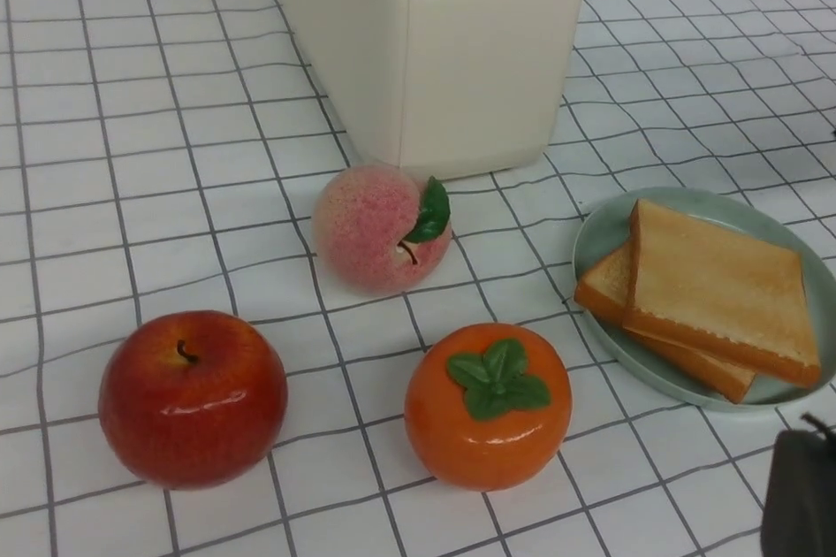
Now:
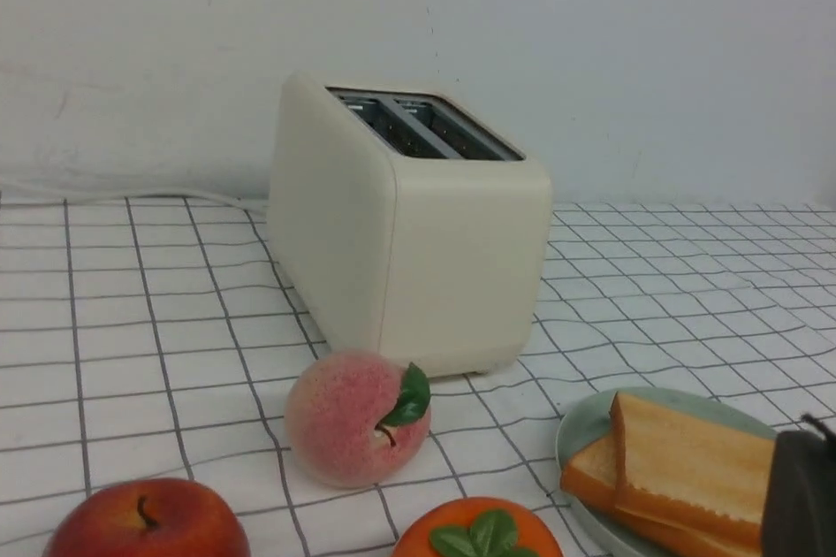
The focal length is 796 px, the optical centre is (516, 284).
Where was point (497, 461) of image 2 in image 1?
[517, 264]
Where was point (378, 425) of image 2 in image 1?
[400, 243]
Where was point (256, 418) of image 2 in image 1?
[287, 219]
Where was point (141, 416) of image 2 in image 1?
[177, 218]
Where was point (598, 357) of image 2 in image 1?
[626, 146]
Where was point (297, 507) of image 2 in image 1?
[330, 312]
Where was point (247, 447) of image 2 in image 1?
[280, 254]
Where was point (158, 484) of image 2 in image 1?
[195, 318]
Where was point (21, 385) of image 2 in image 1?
[59, 184]
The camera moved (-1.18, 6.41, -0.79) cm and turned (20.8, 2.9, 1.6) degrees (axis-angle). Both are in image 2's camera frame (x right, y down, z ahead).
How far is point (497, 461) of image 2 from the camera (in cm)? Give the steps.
Same point in image 1: (517, 264)
Lens distortion: small
With the camera's turn undone = (517, 264) rotated by (-20.8, -2.9, -1.6) degrees = (479, 564)
Shift in y = 564 - 461 = 103 px
Pixels from centre = 564 - 284 = 280 px
Depth = (focal length * move down - pixels from centre * move ahead) / shift = (796 * 6.41 - 280 * (-0.79)) / 103 = (5102.36 - (-221.2)) / 103 = 5323.56 / 103 = 51.7 cm
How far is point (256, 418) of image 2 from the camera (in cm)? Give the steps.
Same point in image 1: (287, 219)
Lens distortion: small
With the camera's turn undone = (287, 219) rotated by (-20.8, -2.9, -1.6) degrees = (235, 523)
Shift in y = 523 - 418 = 105 px
Pixels from centre = 523 - 284 = 239 px
Depth = (focal length * move down - pixels from centre * move ahead) / shift = (796 * 6.41 - 239 * (-0.79)) / 105 = (5102.36 - (-188.81)) / 105 = 5291.17 / 105 = 50.4 cm
